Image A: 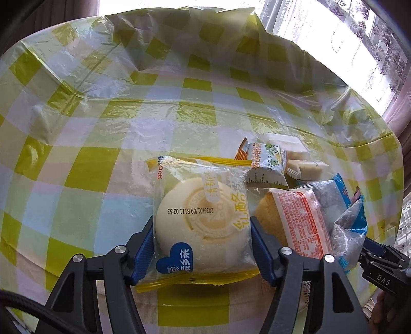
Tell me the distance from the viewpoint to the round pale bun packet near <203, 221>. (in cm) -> Approximately 9.0 cm
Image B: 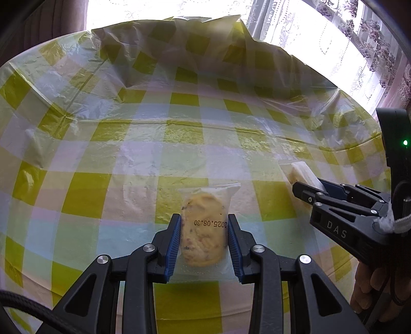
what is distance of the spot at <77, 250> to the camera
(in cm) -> Approximately 10.5 cm
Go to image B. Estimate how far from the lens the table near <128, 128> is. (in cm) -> Approximately 20.9 cm
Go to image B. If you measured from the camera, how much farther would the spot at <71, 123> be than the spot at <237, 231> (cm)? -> Approximately 9.2 cm
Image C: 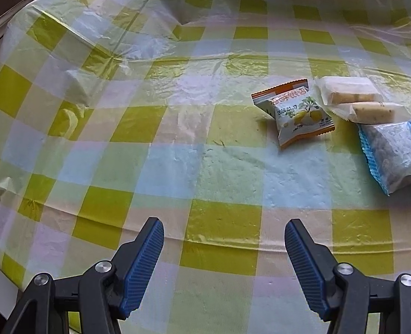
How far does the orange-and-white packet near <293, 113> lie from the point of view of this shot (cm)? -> Approximately 18.6 cm
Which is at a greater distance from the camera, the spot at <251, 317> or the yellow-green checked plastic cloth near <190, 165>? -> The yellow-green checked plastic cloth near <190, 165>
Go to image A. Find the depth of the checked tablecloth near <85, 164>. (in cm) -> Approximately 13.7 cm
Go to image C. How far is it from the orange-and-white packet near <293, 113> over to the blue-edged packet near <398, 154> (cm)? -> Approximately 10.0 cm
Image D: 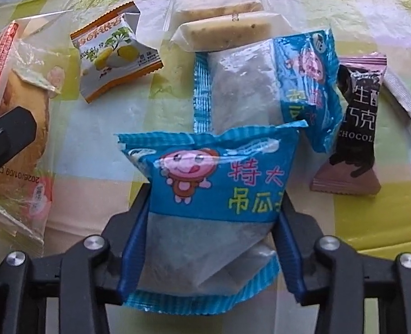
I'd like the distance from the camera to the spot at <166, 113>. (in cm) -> Approximately 16.9 cm
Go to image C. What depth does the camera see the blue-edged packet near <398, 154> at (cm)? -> Approximately 14.1 cm
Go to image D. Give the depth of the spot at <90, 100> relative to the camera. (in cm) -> Approximately 17.9 cm
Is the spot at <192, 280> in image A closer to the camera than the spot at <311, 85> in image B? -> Yes
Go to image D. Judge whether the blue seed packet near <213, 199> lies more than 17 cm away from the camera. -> No
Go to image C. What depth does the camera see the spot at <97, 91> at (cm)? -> Approximately 29.7 cm
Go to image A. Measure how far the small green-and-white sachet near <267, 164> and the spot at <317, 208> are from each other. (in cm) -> Approximately 6.2 cm
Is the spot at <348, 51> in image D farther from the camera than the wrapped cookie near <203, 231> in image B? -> Yes
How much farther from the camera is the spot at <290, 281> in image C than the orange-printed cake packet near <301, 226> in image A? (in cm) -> 4.4 cm
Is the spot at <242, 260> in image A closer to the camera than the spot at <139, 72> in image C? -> Yes
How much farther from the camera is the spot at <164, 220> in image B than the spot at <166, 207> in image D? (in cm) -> 4.7 cm
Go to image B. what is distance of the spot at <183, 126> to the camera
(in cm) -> Approximately 23.2 cm
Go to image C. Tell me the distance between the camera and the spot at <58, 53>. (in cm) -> Approximately 26.1 cm
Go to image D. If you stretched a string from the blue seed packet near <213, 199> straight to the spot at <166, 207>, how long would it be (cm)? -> Approximately 1.7 cm
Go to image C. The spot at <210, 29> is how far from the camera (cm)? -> Approximately 36.2 cm
